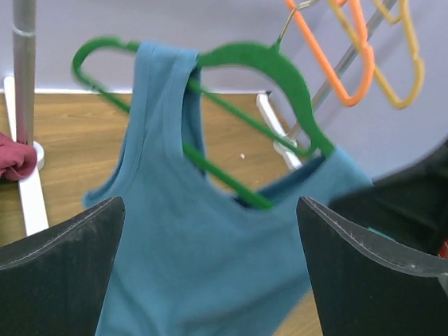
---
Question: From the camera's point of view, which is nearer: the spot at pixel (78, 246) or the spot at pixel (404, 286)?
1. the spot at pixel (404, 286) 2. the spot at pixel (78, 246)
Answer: 1

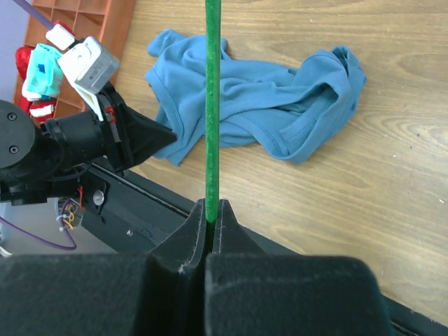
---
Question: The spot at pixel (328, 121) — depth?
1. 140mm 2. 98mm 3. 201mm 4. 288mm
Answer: 4

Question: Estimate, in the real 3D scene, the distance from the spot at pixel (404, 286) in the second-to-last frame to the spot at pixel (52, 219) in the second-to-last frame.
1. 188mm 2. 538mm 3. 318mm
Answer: 2

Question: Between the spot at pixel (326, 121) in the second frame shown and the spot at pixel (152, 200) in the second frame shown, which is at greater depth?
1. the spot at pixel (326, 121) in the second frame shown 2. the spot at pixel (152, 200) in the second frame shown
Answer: 2

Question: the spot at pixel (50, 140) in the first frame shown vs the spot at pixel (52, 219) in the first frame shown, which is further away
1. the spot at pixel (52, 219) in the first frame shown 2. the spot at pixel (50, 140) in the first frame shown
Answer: 2

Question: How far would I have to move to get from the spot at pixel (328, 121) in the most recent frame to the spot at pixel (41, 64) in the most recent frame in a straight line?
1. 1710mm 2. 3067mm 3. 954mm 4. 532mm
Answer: 4

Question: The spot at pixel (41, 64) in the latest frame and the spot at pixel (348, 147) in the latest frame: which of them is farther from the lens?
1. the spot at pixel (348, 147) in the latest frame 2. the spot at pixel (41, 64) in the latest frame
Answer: 2

